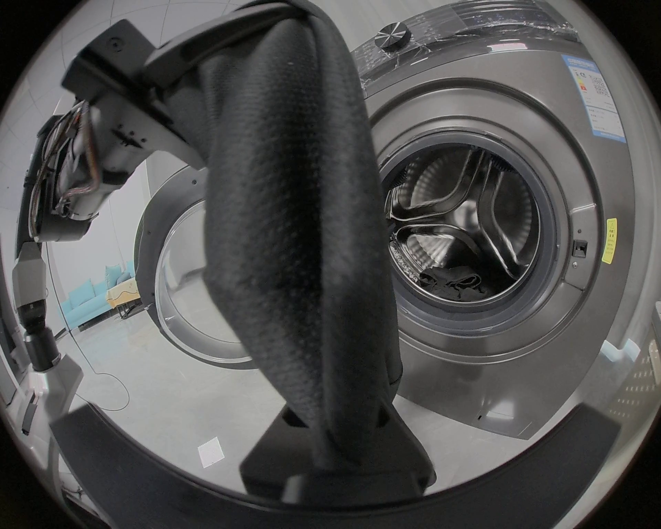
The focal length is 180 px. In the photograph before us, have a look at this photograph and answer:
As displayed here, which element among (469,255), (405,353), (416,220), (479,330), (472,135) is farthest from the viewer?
(416,220)

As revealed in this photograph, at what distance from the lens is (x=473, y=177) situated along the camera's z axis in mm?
362

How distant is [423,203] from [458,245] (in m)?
0.165

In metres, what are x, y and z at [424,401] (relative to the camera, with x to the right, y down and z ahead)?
(0.246, 0.363, 0.367)

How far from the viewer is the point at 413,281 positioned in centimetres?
40.2

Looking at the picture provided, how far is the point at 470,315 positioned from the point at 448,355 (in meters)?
0.090

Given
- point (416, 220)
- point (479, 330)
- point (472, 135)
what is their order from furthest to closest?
point (416, 220) → point (479, 330) → point (472, 135)

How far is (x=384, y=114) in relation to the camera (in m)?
0.227

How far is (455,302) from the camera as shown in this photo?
0.318 metres

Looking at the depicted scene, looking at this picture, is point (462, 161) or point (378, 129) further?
point (462, 161)

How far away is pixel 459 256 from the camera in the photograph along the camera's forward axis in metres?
0.463

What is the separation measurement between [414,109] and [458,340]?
386 mm

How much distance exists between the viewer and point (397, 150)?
0.240 metres

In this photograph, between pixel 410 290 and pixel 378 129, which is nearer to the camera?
pixel 378 129

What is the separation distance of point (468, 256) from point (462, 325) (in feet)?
0.917

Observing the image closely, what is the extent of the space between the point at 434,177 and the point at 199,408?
44.50 inches

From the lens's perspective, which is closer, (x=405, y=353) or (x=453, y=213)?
(x=405, y=353)

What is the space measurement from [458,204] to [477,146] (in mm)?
301

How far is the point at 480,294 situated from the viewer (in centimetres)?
30.2

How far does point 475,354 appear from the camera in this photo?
243 millimetres

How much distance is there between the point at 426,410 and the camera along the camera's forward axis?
1.221 ft

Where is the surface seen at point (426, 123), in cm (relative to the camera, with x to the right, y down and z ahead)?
(13.4, -20.0, 19.4)

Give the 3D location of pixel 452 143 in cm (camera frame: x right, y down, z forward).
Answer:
(16.1, -16.1, 18.1)
